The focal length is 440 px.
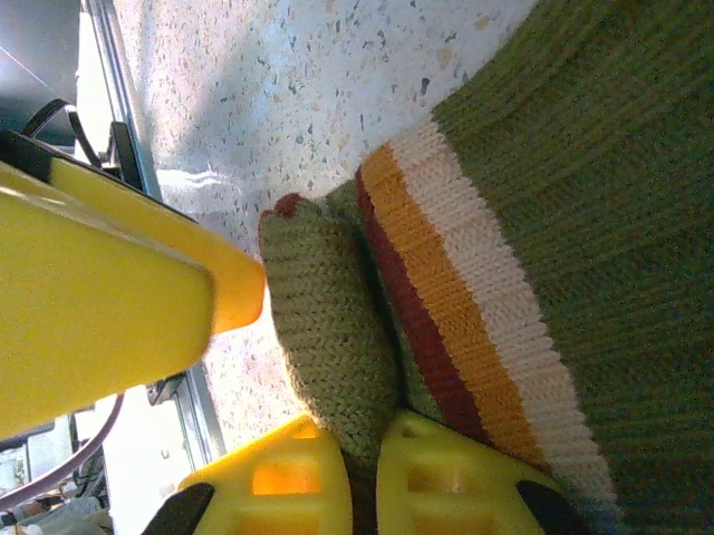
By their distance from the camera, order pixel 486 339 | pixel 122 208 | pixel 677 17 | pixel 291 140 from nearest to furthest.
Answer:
1. pixel 677 17
2. pixel 486 339
3. pixel 122 208
4. pixel 291 140

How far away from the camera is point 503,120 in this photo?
0.234 ft

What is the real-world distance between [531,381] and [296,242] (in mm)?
48

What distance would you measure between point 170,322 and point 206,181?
0.147 metres

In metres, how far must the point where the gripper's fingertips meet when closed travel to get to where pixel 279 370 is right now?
0.067

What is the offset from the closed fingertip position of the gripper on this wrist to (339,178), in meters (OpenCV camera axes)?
(-0.006, -0.059, 0.022)

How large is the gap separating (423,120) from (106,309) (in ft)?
0.206

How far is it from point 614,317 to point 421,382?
0.037 meters

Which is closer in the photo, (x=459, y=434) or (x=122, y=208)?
(x=459, y=434)

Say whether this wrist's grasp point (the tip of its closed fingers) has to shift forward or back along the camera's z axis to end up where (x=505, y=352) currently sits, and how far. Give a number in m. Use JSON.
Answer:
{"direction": "back", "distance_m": 0.020}

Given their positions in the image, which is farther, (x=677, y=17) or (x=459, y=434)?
(x=459, y=434)

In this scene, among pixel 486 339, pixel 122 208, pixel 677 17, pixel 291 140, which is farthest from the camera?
pixel 291 140

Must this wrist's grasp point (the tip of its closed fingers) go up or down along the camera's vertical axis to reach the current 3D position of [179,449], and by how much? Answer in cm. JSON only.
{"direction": "down", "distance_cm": 8.0}

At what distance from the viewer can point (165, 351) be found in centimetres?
6.2

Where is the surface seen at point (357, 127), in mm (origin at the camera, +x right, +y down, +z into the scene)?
(0, -36, 107)

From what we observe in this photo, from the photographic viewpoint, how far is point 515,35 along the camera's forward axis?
7.1 centimetres

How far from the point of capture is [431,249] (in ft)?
0.261

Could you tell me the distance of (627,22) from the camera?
0.057 m

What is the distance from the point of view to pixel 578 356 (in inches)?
2.58

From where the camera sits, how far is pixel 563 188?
65 mm

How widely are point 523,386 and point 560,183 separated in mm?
33

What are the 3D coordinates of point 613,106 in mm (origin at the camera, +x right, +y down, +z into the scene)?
(35, -23, 59)

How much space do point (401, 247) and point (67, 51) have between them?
0.568 metres

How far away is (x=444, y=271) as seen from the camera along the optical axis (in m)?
0.078

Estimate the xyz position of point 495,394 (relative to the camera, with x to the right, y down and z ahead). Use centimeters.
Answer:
(2.4, 2.1, 7.5)

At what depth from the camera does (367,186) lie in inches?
3.55

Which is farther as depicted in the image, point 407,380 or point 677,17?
point 407,380
